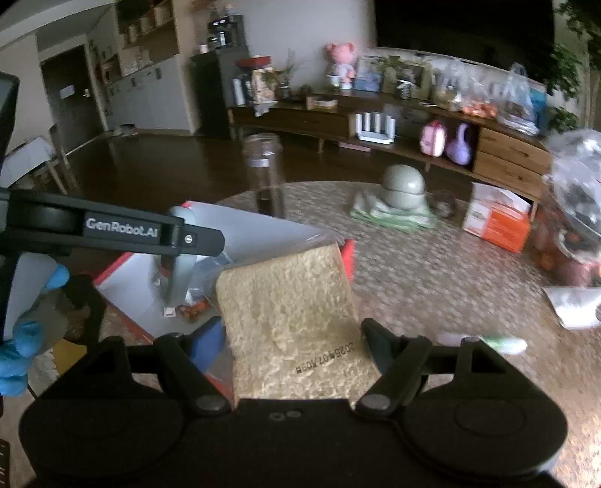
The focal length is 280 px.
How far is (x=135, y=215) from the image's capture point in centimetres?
9.8

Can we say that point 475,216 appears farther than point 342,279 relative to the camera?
Yes

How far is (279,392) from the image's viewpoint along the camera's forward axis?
11.5 cm

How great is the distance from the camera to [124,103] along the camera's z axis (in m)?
3.201

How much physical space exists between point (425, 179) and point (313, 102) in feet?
3.041

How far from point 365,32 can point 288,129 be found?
98.5 cm

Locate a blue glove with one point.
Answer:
(23, 349)

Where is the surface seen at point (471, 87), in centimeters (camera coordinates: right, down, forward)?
(101.5, -96.8, 114.8)

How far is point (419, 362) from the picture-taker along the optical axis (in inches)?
2.92

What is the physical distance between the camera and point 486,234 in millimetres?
445

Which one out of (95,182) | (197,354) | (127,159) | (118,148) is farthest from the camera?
(118,148)

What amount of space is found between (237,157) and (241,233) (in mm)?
1926

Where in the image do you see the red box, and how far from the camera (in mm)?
(124, 300), 353 mm

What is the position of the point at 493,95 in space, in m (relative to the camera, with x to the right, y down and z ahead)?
(1.184, -0.960, 1.146)

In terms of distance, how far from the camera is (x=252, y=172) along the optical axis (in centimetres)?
44.8

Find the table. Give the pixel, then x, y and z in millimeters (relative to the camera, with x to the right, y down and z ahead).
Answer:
(451,278), at (252, 35, 401)

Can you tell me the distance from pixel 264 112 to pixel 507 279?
6.861 feet

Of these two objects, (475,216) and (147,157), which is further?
(147,157)

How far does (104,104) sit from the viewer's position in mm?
3566

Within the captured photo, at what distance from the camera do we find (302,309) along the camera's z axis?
14.0 centimetres
